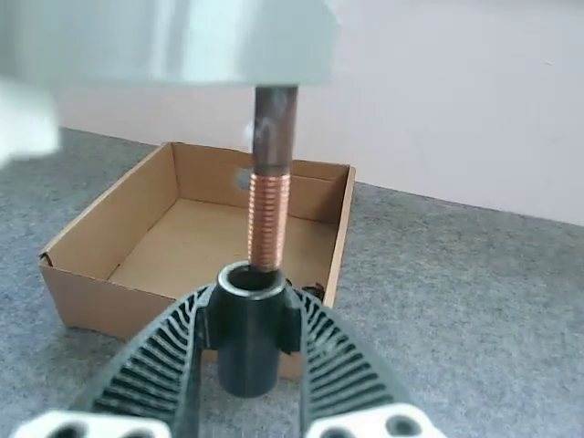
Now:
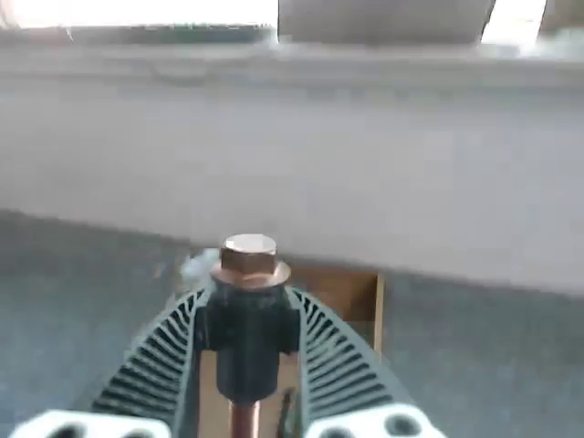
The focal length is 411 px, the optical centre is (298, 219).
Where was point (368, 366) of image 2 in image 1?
on the gripper
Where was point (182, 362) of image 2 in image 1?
on the gripper
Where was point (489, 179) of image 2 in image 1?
[501, 67]
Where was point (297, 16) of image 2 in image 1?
out of view
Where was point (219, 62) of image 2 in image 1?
out of view
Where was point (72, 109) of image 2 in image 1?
out of view
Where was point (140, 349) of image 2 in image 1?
on the gripper
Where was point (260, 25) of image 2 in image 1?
out of view
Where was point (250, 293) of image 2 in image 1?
moved
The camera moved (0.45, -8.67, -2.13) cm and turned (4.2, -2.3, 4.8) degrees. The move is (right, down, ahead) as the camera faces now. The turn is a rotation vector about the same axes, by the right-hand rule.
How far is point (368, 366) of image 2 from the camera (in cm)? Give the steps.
In image 1: it moves with the camera, so can't triangulate
Depth by eye ≈ 9.1 cm
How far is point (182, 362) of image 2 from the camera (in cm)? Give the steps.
In image 1: it moves with the camera, so can't triangulate
Depth by eye ≈ 9.0 cm
